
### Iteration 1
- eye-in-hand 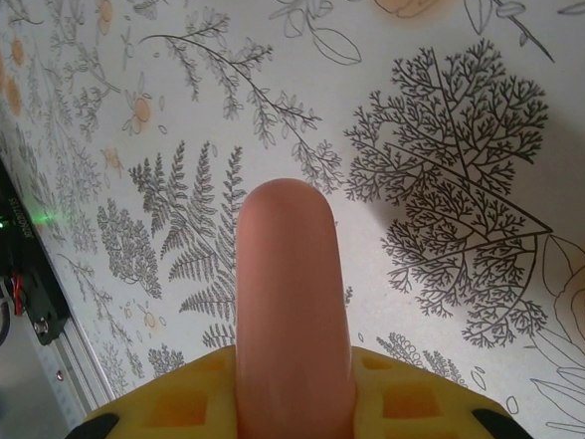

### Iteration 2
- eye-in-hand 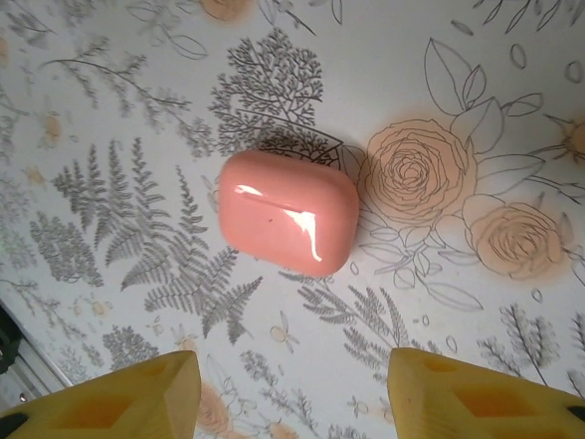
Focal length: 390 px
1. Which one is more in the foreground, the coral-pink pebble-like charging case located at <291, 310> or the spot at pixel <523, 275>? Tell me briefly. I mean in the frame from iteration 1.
The coral-pink pebble-like charging case located at <291, 310>.
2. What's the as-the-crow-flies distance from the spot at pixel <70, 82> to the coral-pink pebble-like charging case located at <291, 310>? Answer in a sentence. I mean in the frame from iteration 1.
It's about 0.24 m.
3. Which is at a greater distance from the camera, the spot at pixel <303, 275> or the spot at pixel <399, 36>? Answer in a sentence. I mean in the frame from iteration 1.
I think the spot at pixel <399, 36>.
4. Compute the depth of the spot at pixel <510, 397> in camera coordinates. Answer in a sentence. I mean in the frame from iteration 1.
I'd estimate 0.11 m.
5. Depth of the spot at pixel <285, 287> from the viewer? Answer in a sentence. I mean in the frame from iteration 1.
That's 0.07 m.
